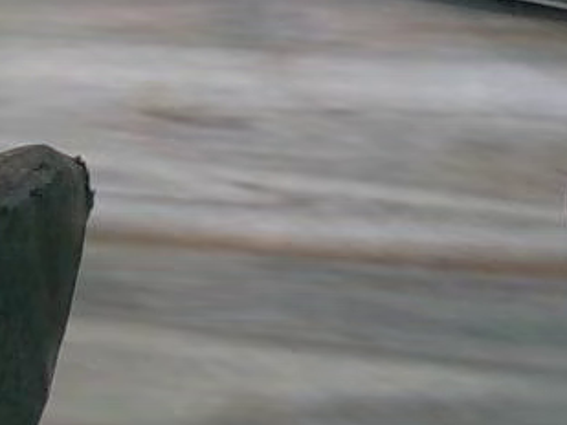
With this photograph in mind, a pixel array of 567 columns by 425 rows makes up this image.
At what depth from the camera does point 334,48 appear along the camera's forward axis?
0.349m

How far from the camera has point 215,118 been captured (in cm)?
30.3

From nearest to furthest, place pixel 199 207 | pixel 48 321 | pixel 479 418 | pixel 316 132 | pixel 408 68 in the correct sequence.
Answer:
pixel 48 321 < pixel 479 418 < pixel 199 207 < pixel 316 132 < pixel 408 68

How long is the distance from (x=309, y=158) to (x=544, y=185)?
0.284ft

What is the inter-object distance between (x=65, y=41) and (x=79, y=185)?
278 millimetres

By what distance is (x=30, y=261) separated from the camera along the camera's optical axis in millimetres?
81

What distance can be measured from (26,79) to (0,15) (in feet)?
0.244

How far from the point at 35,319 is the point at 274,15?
317 mm

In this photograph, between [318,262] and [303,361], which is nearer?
[303,361]

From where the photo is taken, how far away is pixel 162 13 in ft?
1.248

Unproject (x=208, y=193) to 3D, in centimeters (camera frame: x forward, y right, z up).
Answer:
(26.6, -2.7, 0.7)

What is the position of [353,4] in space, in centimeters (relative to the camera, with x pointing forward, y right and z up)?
(38.8, 3.7, 11.1)

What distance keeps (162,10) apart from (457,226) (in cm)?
21.1

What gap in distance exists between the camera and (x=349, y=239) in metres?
0.247

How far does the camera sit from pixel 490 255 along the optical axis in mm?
241

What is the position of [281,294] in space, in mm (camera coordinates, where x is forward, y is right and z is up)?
(229, -1, -25)

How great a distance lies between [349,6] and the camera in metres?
0.386

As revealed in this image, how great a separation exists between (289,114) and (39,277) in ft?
0.745

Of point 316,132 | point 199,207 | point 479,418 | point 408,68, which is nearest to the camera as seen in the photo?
point 479,418

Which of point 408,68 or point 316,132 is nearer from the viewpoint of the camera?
point 316,132

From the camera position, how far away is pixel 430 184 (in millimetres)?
269

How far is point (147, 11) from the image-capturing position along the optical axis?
0.380 m
